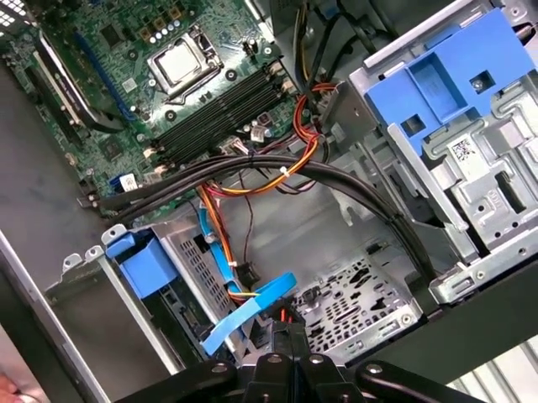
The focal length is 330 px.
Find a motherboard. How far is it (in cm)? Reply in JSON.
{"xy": [143, 87], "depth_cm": 34.3}
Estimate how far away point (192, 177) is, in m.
0.28
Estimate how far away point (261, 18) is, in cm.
33.9
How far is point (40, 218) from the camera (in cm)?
27.4
